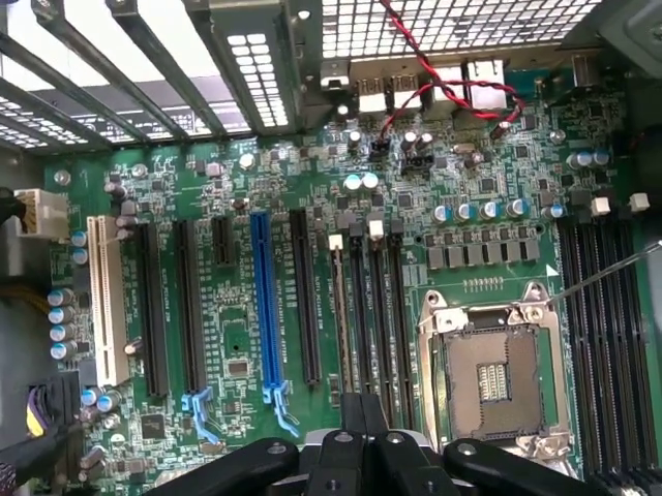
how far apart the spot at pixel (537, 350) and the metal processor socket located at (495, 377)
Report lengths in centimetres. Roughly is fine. ~3 centimetres
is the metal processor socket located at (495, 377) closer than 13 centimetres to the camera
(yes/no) No
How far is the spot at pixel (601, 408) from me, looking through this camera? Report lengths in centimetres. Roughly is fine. ~21 centimetres
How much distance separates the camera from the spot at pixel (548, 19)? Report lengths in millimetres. ~170 millimetres
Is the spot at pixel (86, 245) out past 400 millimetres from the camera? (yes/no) No
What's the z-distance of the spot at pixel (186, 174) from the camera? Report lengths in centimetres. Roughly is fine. ~22 centimetres
